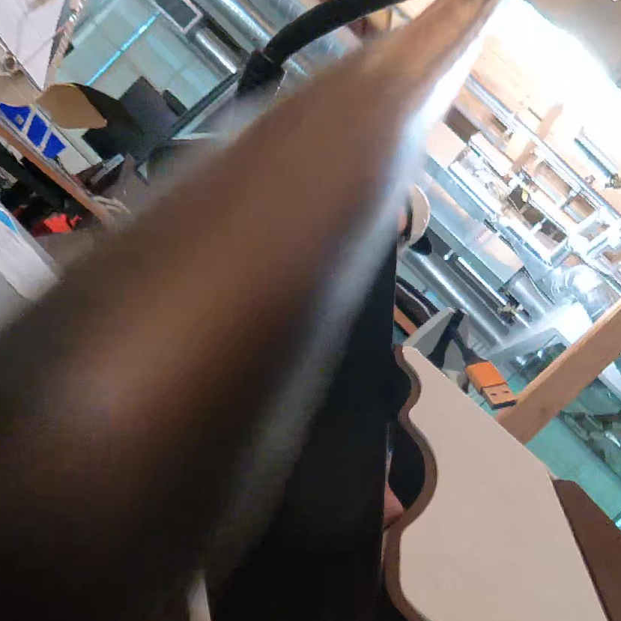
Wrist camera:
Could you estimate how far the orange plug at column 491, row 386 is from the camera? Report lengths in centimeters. 188.0 cm
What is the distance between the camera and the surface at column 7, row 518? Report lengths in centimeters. 4.7 cm
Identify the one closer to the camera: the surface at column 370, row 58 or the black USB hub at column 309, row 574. The surface at column 370, row 58
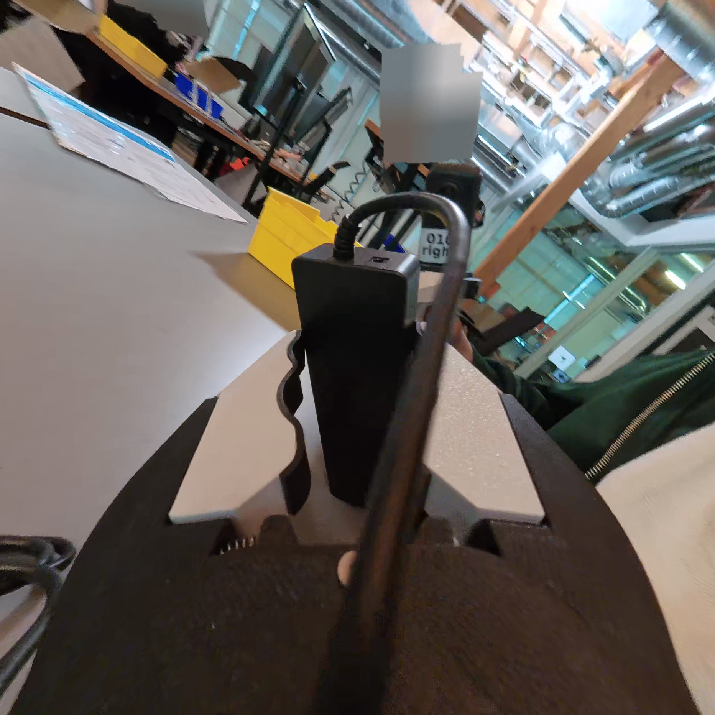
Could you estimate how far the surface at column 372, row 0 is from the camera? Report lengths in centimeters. 384.5 cm
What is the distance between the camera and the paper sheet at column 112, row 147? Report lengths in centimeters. 47.2 cm
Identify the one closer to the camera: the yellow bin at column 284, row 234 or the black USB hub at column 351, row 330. The black USB hub
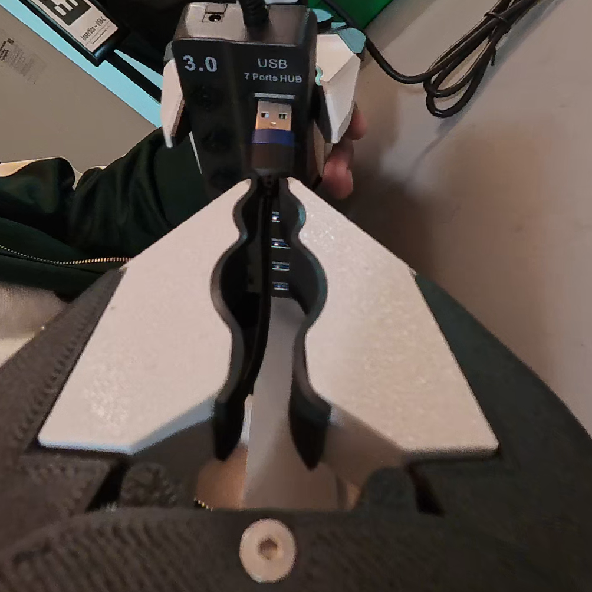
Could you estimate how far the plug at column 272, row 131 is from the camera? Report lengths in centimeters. 14.5 cm
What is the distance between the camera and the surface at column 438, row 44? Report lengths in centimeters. 31.8 cm
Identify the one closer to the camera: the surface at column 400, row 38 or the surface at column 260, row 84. The surface at column 260, row 84
